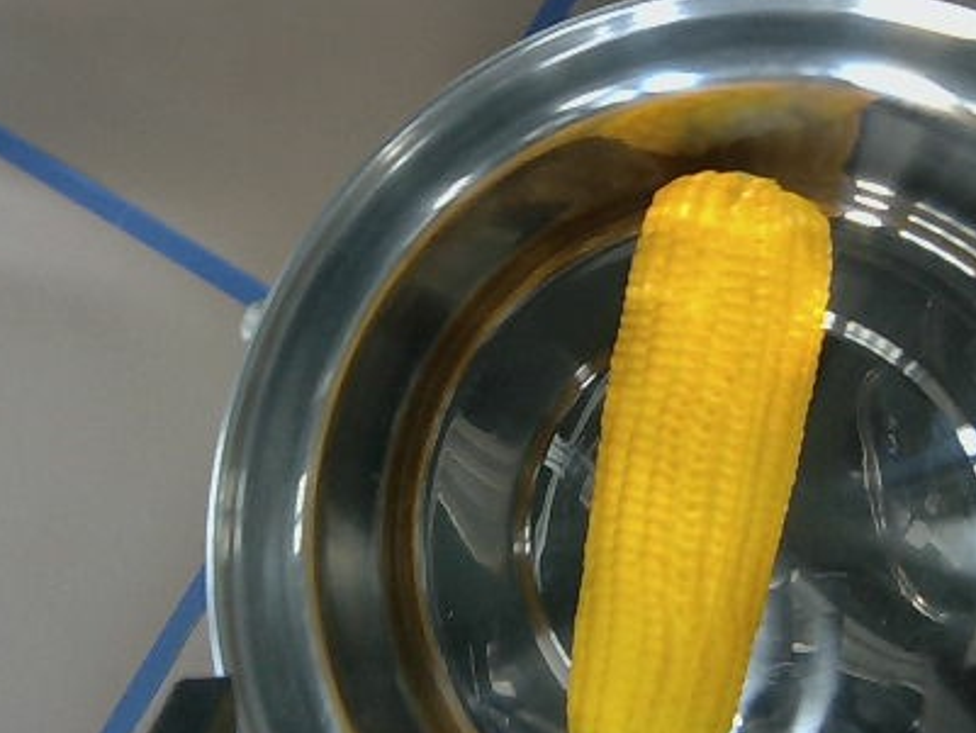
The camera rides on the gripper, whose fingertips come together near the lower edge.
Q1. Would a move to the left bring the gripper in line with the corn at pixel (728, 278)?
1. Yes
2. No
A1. 2. No

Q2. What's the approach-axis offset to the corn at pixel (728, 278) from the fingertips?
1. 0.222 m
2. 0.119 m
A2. 2. 0.119 m

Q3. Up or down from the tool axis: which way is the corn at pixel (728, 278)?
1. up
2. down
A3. 1. up

